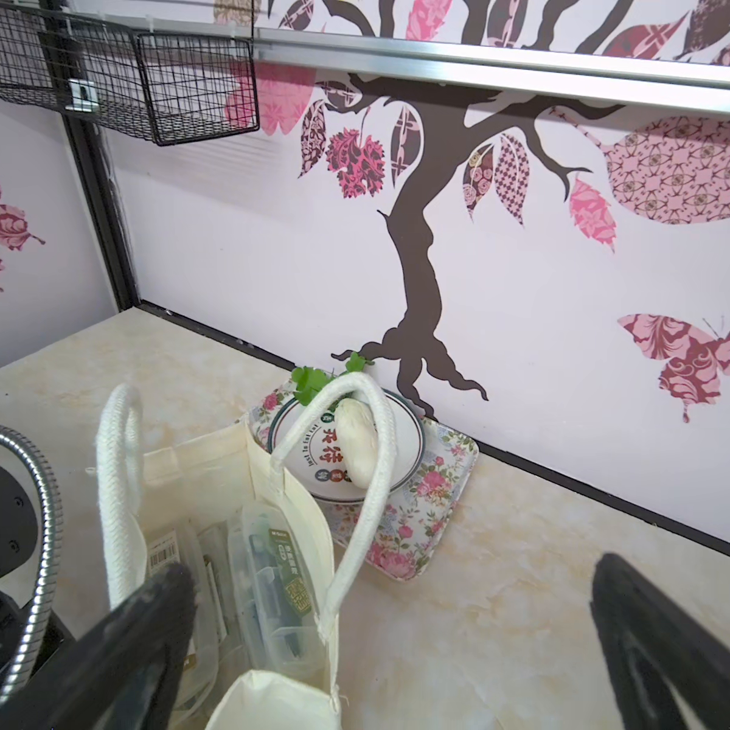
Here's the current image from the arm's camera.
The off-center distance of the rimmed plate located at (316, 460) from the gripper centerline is 9.9 cm left.
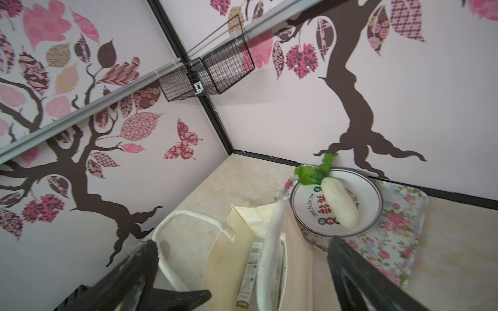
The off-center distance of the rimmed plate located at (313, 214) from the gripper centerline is 17.2 cm right.
